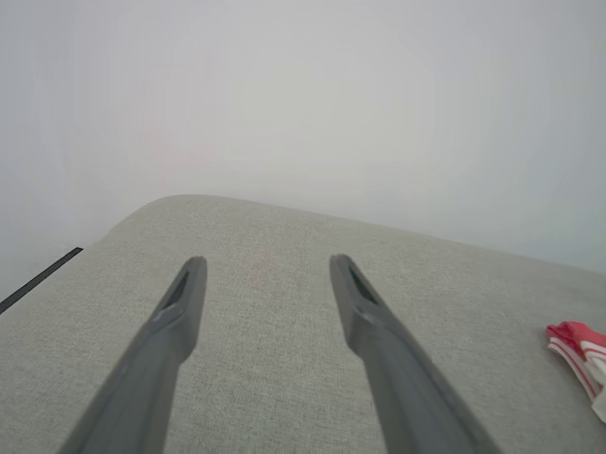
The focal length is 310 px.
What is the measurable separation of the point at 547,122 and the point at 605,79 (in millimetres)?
97

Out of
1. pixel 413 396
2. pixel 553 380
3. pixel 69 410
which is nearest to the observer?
pixel 413 396

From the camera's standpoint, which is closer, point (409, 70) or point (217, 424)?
point (217, 424)

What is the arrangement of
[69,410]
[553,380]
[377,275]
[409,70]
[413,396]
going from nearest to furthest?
[413,396] → [69,410] → [553,380] → [377,275] → [409,70]

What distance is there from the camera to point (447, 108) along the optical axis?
0.527 meters

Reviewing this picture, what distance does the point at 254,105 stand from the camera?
53.5 centimetres

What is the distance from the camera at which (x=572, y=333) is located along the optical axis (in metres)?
0.280

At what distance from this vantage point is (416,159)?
1.878ft

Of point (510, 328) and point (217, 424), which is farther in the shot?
point (510, 328)

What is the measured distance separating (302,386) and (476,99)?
1.697 ft

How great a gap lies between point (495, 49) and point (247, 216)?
0.451 metres

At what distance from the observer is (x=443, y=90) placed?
0.513 metres

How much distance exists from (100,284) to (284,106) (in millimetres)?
403

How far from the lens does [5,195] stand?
525 mm

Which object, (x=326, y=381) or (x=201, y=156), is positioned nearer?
(x=326, y=381)

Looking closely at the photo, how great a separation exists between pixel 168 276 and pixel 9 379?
142mm

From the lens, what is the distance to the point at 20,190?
549 millimetres

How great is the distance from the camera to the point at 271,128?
0.554 metres

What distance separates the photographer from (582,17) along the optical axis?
1.496ft

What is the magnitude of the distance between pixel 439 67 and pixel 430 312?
395 mm

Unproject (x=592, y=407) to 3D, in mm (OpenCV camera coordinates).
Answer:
(211, 132, 238)

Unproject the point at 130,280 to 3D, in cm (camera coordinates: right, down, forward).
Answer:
(-16.9, 5.4, 28.9)

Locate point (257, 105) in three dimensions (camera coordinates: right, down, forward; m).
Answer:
(-0.081, -0.214, 0.535)
